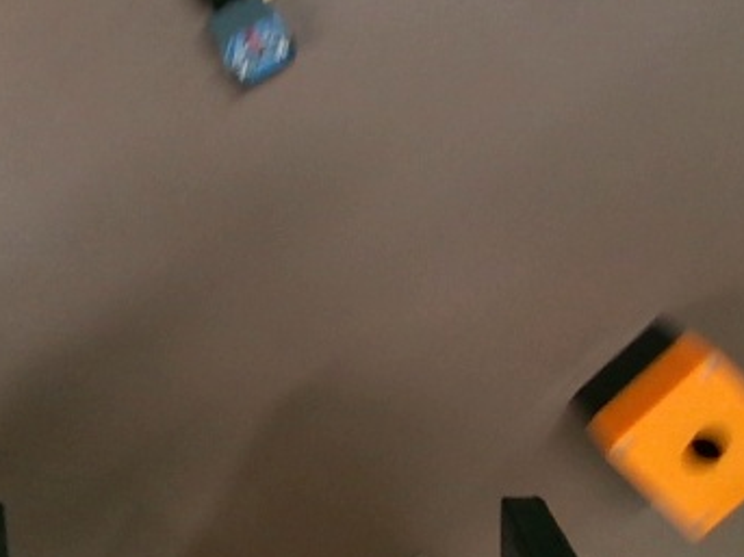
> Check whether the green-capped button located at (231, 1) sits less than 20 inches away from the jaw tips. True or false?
True.
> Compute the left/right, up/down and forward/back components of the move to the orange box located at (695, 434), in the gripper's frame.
Right 8.7 inches, down 3.7 inches and forward 10.8 inches.
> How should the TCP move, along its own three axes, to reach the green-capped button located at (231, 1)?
Left 1.1 inches, up 5.3 inches and forward 11.1 inches.
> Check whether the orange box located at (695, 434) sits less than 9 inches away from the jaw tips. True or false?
False.
